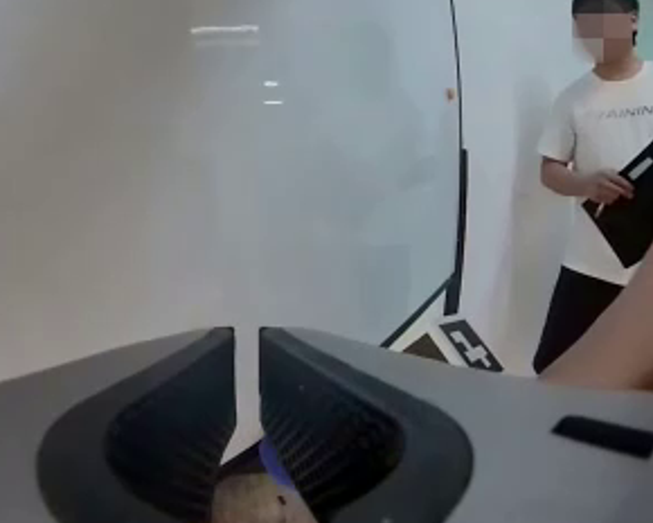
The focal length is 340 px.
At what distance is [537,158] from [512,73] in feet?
1.17

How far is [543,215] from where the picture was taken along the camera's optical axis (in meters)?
1.35

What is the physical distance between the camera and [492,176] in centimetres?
120.3

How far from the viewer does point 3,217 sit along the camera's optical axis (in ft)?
0.41

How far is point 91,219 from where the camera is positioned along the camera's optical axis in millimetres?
168

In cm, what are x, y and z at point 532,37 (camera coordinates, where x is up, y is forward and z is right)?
(87.0, 116.8, 93.0)

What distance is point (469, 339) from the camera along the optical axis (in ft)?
0.90

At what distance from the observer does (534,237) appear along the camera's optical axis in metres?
1.35

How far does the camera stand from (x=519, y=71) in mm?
1167

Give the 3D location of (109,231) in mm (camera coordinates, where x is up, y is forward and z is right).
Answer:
(12, 180, -130)

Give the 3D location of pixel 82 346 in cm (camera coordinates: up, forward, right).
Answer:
(-6.1, 18.0, -14.4)

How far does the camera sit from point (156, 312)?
222 mm

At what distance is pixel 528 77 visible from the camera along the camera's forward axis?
3.908ft

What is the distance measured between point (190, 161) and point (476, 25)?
133.3 cm
